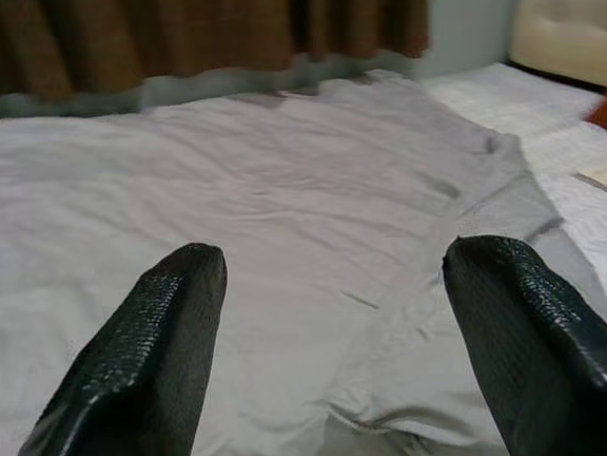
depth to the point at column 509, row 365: 7.3 cm.
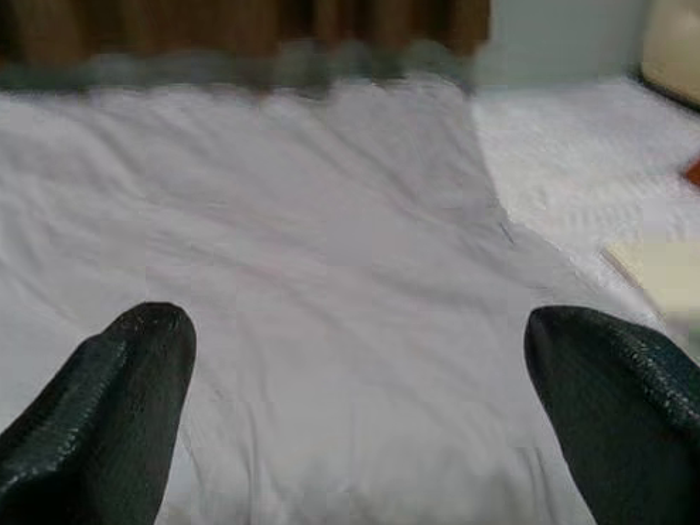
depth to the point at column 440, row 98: 111.4 cm.
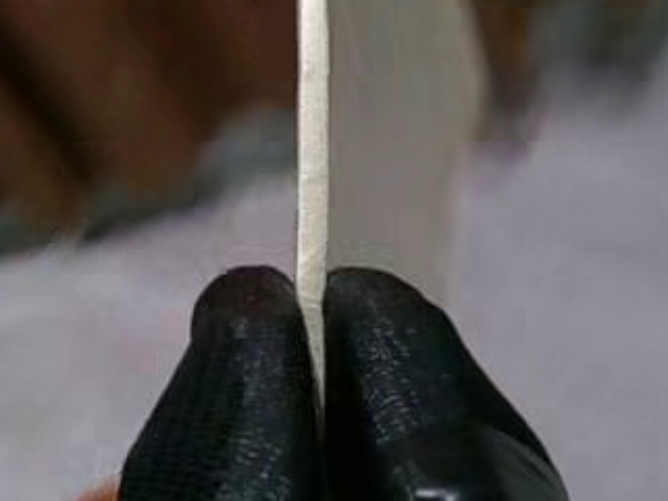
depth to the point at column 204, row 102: 93.1 cm.
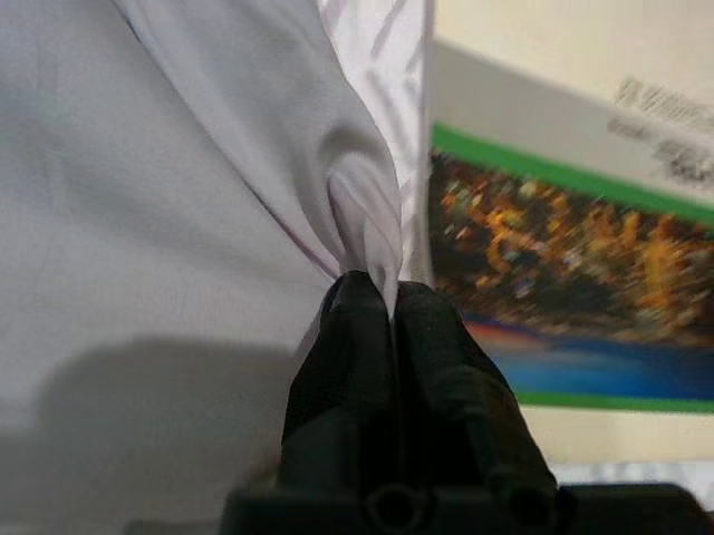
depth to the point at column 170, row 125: 9.8 cm.
